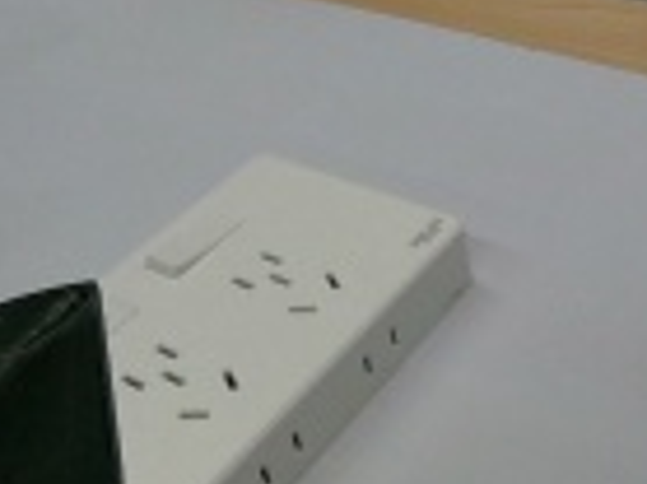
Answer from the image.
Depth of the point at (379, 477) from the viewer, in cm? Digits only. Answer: 27.0
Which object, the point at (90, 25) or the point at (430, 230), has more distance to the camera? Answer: point at (90, 25)
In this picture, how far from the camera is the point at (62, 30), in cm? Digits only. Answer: 51.9
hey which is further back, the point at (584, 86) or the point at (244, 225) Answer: point at (584, 86)
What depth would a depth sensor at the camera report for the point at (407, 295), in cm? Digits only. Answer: 29.4
